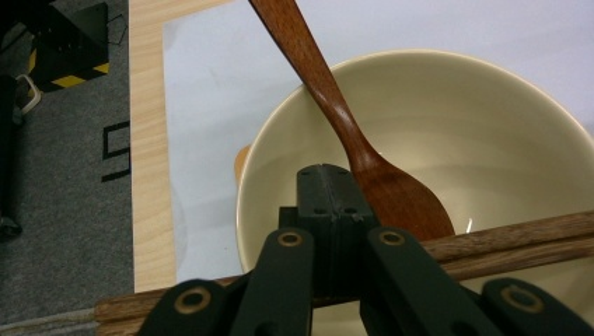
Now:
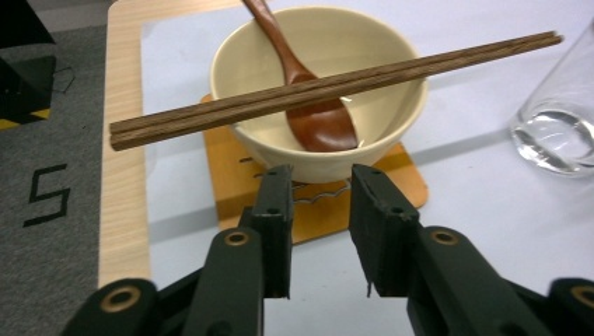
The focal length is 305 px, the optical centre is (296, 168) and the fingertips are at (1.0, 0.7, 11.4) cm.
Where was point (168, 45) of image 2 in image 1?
[196, 61]
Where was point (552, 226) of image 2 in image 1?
out of view
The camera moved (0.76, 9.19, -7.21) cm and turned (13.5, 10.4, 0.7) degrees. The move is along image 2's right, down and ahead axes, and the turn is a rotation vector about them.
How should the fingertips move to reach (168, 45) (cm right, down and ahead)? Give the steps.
In image 1: (196, 61)
Lens distortion: small
Without the rotation = (196, 61) rotated by (-13.5, -10.4, -0.7) degrees = (136, 133)
Disparity in y = 133 − 45 = 88 px
Pixels from centre = 133 − 168 = -35 px
Depth = (focal length × move down − pixels from centre × move ahead) ÷ disparity = (305 × 9.19 − (-35) × (-7.21)) ÷ 88 = (2802.95 − 252.35) ÷ 88 = 2550.6 ÷ 88 = 29.0 cm
Right of the camera = (x − centre x) × depth ÷ focal length = (168 − 296) × 29.0 ÷ 305 = -12.2 cm
Down from the camera = (y − centre y) × depth ÷ focal length = (45 − 168) × 29.0 ÷ 305 = -11.7 cm
Offset = (right, down, depth) − fingertips = (-12.2, -11.7, 29.0) − (1.0, 0.7, 11.4) = (-13.2, -12.4, 17.6) cm
Is that point where the fingertips would close? no
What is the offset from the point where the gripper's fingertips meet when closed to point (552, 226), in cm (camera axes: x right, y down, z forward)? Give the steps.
In image 1: out of view, so can't triangulate
Estimated depth ≈ 19.4 cm
Right of the camera ≈ 16.5 cm
Down from the camera ≈ 3.7 cm
Offset = (right, down, depth) − fingertips = (16.5, 3.7, 19.4) − (1.0, 0.7, 11.4) = (15.5, 3.0, 8.0) cm
Is that point where the fingertips would close? no
